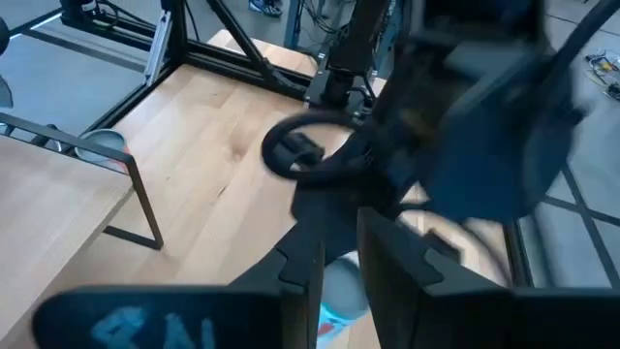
1. Lateral offset direction of the black frame rail at (x=15, y=124) relative to the TCP: left or right?
Left
2. Would moving the gripper 10 centimeters in its pointing direction leave it still before the black frame rail at (x=15, y=124)? True or false?
True
